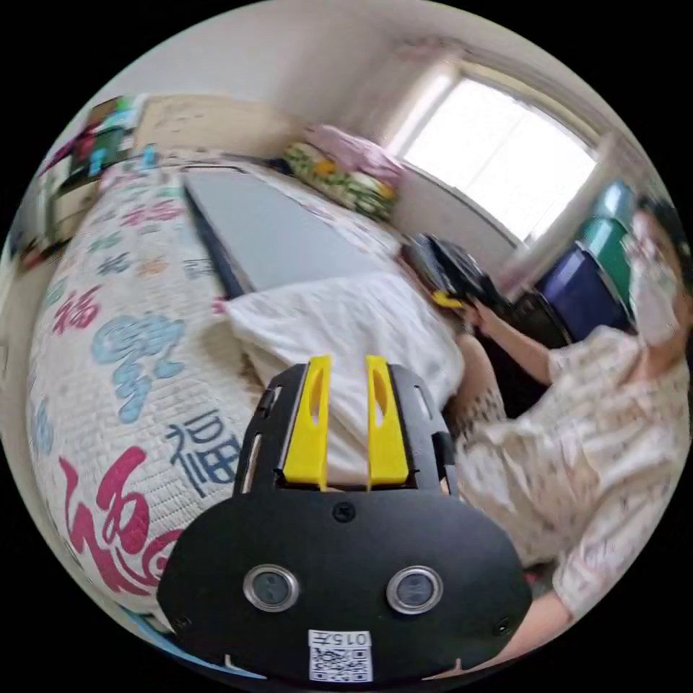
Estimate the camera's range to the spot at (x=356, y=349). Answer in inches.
The spot at (x=356, y=349) sits about 19.8 inches away.
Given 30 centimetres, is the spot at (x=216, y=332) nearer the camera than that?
no
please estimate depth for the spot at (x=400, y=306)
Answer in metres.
Depth: 0.665 metres.
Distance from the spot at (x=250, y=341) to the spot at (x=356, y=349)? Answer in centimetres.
My estimate is 25.2 centimetres.
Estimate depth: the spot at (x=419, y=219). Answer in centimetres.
Approximately 197.7 centimetres.
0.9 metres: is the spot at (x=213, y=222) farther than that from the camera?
no
